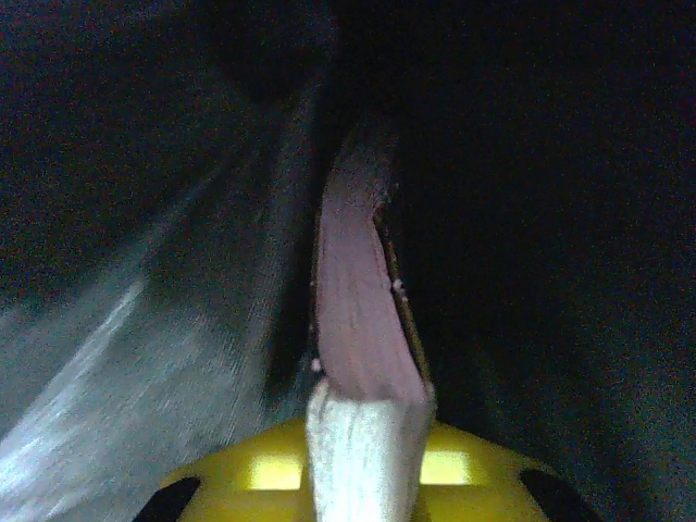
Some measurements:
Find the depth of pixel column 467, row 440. ~0.073 m
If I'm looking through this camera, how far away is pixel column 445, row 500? ~0.058 m
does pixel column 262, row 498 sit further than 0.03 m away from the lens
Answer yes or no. Yes
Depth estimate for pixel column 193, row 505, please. ~0.057 m
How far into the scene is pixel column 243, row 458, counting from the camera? ~0.070 m
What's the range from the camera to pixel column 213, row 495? ~0.059 m
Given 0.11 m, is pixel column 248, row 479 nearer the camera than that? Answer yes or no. Yes
